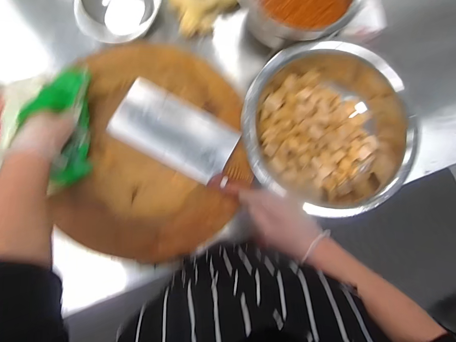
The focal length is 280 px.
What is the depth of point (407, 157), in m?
0.54
